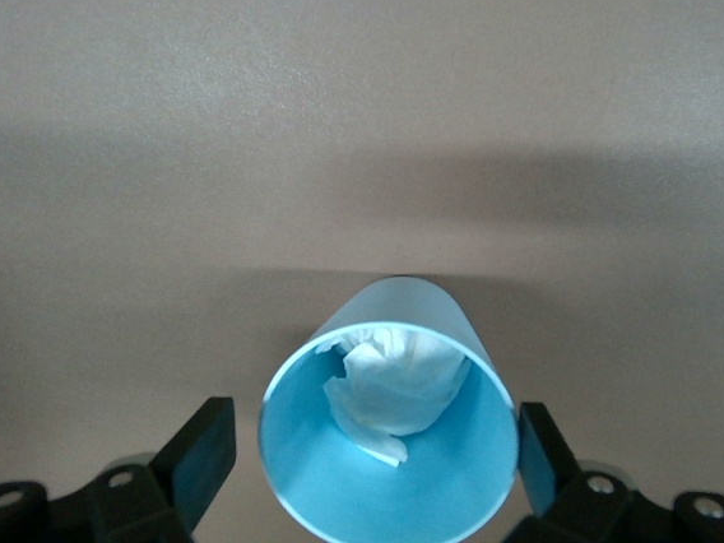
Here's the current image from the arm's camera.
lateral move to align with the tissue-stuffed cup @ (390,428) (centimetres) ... right 0.3
